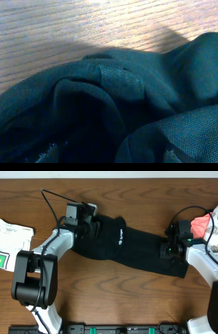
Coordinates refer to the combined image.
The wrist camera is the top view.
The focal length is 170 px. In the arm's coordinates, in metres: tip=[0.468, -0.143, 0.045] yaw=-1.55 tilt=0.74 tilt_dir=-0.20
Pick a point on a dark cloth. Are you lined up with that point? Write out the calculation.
Dark cloth: at (201, 76)
Going straight down, the gripper lands at: (96, 146)
Error right in the image ≈ 0.091 m
Error up in the image ≈ 0.061 m
Image right, in the arm's axes = (cos(yaw), sin(yaw)) = (cos(-1.55), sin(-1.55)) = (0.021, -1.000)
Image up, in the arm's axes = (-sin(yaw), cos(yaw)) = (1.000, 0.021)
Move = error right × image right + error up × image up = 0.091 × (0.021, -1.000) + 0.061 × (1.000, 0.021) = (0.063, -0.090) m
New position = tip + move = (0.468, -0.143) + (0.063, -0.090) = (0.531, -0.233) m
Distance to move = √(0.063² + (-0.090)²) = 0.110 m
Lined up (within 0.02 m)? 0.110 ≥ 0.02, so no
